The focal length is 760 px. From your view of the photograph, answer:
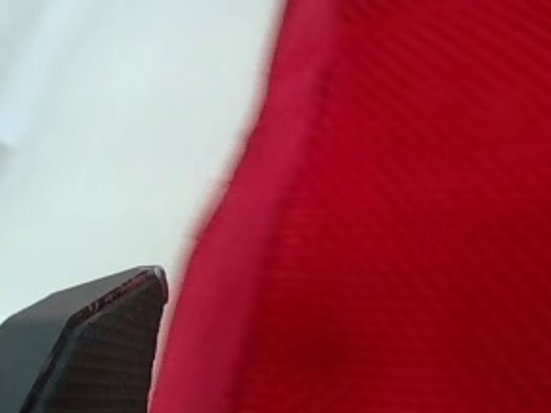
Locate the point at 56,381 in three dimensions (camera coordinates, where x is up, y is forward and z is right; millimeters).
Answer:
(-16, 68, -19)

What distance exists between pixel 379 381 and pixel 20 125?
0.249 m

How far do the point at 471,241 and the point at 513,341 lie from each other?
21mm

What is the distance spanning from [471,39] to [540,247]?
54 mm

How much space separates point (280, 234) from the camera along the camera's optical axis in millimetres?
160

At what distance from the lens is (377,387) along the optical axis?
132 millimetres

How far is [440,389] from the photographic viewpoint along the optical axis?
0.411 ft

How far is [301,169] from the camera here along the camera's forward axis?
0.168 meters

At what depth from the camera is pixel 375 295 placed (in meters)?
0.141

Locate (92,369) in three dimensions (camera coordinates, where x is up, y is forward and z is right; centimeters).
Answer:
(-1.6, 7.6, -1.8)

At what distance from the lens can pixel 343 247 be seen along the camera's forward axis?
15.1 centimetres

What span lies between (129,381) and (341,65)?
0.358 ft

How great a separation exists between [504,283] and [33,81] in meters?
0.276

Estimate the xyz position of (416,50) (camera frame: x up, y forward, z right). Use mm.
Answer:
(35, 166, 31)

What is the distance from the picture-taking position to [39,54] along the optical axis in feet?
1.177

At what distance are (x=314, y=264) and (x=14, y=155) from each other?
0.210m

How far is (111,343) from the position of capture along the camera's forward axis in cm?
8.2

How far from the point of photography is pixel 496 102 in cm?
14.7
